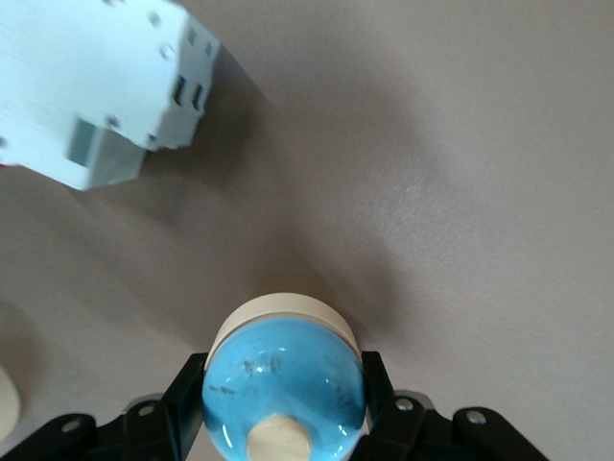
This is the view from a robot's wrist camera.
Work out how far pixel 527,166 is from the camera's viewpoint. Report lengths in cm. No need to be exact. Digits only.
15
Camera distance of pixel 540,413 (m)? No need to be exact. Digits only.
0.17
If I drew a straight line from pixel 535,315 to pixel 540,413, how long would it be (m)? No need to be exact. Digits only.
0.05
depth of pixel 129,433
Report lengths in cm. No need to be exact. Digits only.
10
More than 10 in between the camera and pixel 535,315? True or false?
False.
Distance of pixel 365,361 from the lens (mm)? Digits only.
143
